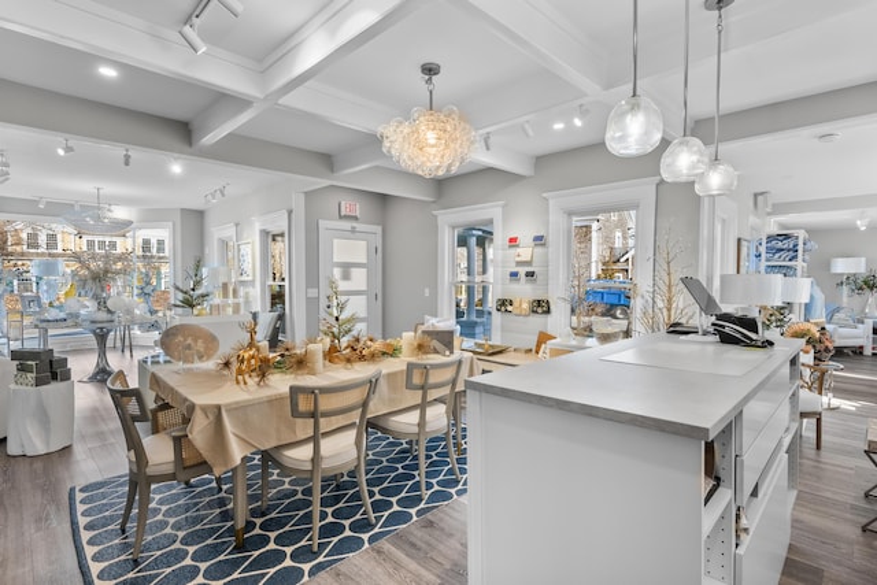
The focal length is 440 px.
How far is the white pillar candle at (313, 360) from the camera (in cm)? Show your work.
Endpoints: (314, 343), (315, 374)
Physical span ≈ 19.0 cm
Apparent span = sqrt((315 - 314)^2 + (374 - 343)^2) = 31 px
Depth = focal length * physical span / apparent span = 440 * 19.0 / 31 = 269.7 cm
